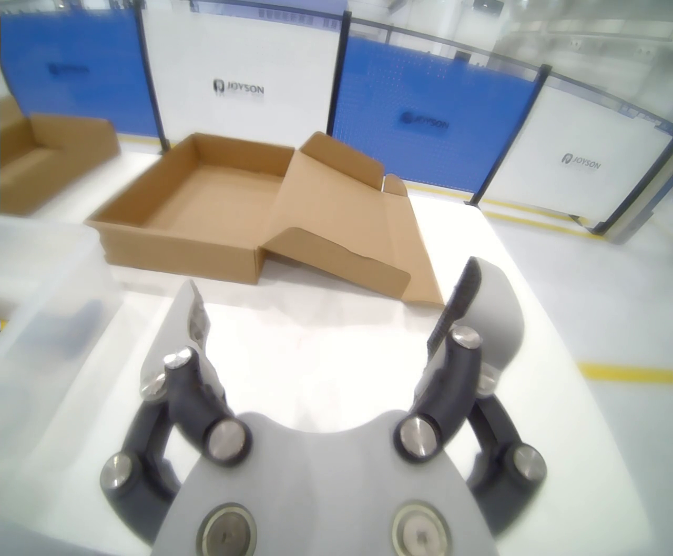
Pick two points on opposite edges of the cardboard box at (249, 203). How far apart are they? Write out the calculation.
Physical size ≈ 48.9 cm
Edges: (126, 189), (416, 223)
Size in pixels = √((416 - 126)² + (223 - 189)²) = 292 px
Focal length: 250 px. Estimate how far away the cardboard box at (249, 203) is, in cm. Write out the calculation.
Depth = focal length × physical size / size in pixels = 250 × 48.9 / 292 = 41.9 cm
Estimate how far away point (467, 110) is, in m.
1.955
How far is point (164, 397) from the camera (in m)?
0.075
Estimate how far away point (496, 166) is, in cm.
224.7
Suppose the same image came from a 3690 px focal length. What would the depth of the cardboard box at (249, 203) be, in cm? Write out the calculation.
Depth = focal length × physical size / size in pixels = 3690 × 48.9 / 292 = 617.9 cm
